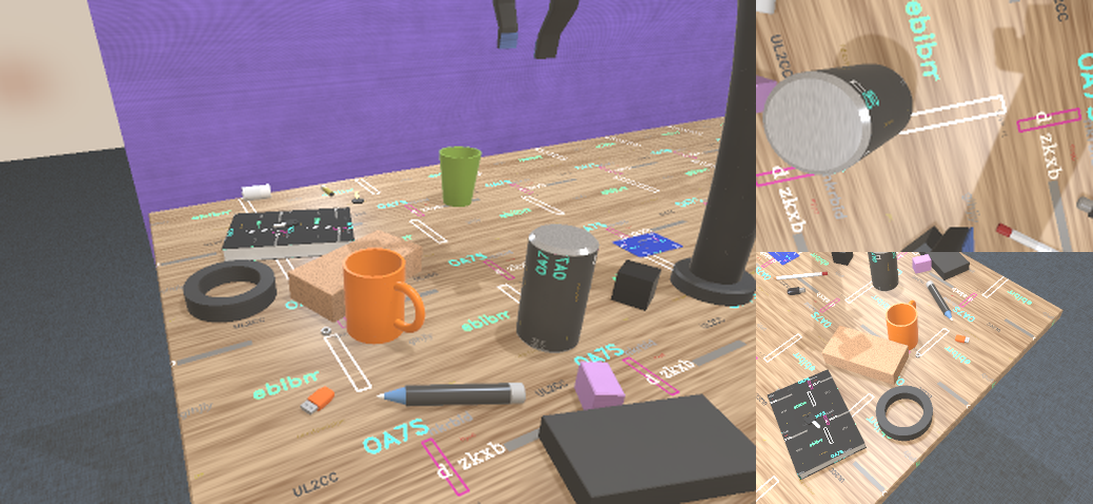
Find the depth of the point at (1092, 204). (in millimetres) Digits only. 413
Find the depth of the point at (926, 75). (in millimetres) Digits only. 440
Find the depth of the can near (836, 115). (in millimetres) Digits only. 331
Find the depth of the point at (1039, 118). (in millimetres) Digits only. 425
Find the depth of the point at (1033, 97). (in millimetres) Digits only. 423
